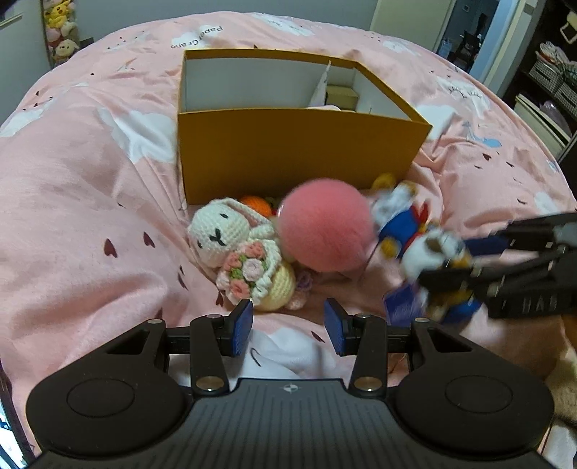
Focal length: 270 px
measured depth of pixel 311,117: 24 cm
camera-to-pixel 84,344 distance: 11 cm
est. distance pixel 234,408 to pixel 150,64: 69 cm
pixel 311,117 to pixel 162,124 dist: 21 cm
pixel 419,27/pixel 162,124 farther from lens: Pixel 419,27
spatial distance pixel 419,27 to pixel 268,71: 242 cm
